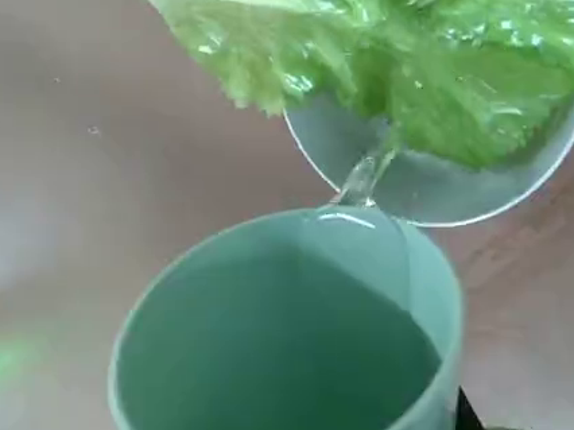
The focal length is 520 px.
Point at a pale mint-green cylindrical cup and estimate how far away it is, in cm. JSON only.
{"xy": [287, 357], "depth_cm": 15.1}
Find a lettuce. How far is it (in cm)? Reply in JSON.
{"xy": [453, 6], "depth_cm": 16.4}
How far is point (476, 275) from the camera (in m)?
0.258
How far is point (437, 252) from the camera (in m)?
0.117
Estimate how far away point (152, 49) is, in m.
0.299
